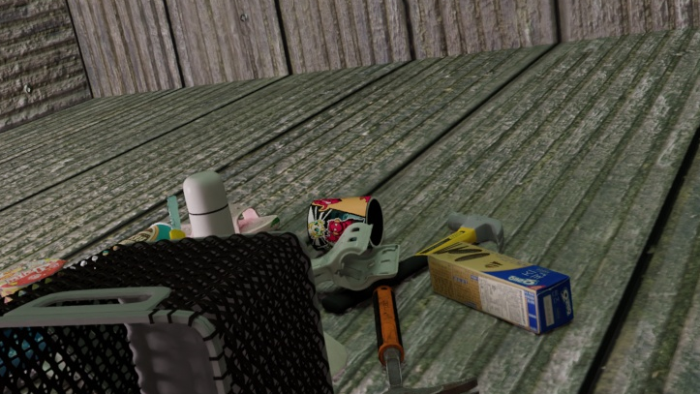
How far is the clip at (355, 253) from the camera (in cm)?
121.4
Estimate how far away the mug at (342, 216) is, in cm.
140.5
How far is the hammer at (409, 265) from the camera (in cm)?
125.6
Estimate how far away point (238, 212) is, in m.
1.544
